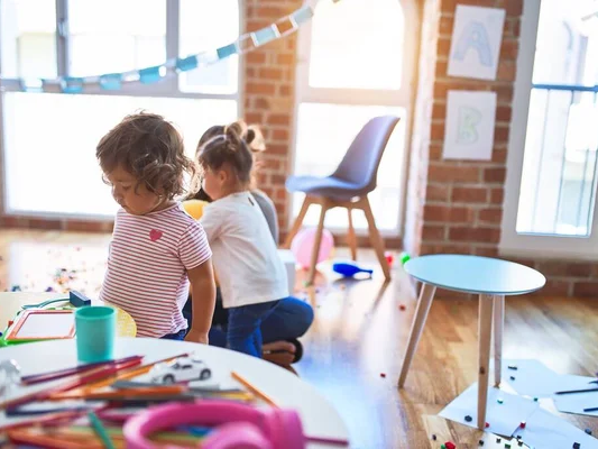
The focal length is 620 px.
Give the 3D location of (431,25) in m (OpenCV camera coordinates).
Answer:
(0.67, -1.01, 3.18)

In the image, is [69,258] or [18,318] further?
[69,258]

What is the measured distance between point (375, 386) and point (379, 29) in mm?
2492

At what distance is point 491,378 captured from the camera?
7.11ft

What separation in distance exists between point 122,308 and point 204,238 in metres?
0.23

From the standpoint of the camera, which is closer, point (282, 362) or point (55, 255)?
point (282, 362)

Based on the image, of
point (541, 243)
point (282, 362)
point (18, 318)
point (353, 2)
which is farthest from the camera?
point (353, 2)

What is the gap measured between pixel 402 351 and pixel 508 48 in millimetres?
1522

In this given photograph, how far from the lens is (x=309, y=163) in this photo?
13.1 ft

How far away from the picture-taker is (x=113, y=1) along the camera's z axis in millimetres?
3869

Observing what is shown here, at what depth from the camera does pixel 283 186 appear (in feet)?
12.7

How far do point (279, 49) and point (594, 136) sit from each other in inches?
70.7

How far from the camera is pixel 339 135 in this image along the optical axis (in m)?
3.96

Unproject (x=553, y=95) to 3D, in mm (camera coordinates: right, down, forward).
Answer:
(1236, -624, 3051)

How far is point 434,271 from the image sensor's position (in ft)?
6.45

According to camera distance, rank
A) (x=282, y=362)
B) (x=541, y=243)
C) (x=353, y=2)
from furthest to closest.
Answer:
(x=353, y=2)
(x=541, y=243)
(x=282, y=362)

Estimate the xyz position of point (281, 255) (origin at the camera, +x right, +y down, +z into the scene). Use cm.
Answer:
(-8, 13, 265)

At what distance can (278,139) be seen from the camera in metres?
3.83

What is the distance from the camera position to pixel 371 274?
133 inches

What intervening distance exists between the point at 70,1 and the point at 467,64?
2.46 metres

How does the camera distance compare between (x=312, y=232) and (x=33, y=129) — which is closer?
(x=312, y=232)

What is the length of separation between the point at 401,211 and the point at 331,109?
0.78m

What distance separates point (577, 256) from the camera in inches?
124
